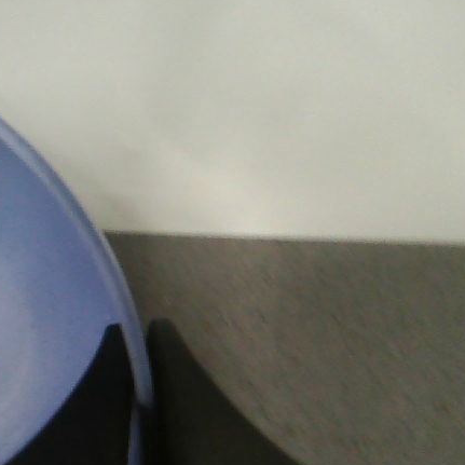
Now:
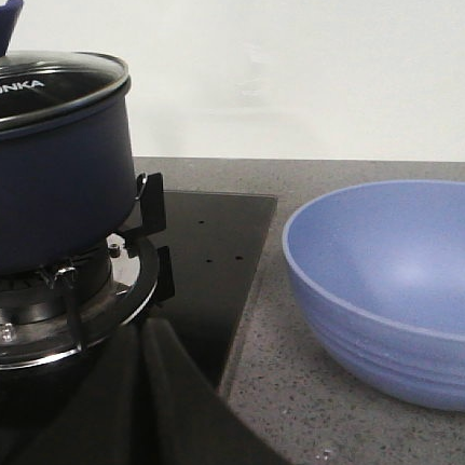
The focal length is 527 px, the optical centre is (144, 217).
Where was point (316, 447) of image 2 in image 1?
out of view
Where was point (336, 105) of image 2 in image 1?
[234, 183]
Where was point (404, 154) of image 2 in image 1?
[314, 227]
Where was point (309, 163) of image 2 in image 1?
[207, 247]
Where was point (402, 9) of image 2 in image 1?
[314, 88]
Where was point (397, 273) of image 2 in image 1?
out of view
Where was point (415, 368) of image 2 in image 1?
out of view
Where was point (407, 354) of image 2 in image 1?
out of view
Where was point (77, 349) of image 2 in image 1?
out of view
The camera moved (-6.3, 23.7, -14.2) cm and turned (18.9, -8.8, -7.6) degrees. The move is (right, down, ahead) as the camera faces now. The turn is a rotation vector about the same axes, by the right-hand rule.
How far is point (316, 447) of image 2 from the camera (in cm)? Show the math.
Same point in image 1: out of view, so can't triangulate
Depth ≈ 25.2 cm
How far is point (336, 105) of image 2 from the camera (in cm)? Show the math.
Same point in image 1: (234, 183)
Lens distortion: small
Without the rotation = (234, 183) rotated by (-18.9, 8.8, 7.6) degrees = (318, 382)
Disparity in y = 382 - 105 = 277 px
Pixels from centre = 382 - 217 = 165 px
Depth = (focal length · move down - pixels from centre · move ahead) / disparity = (527 · 23.7 - 165 · (-14.2)) / 277 = (12489.9 - (-2343)) / 277 = 14832.9 / 277 = 53.5 cm
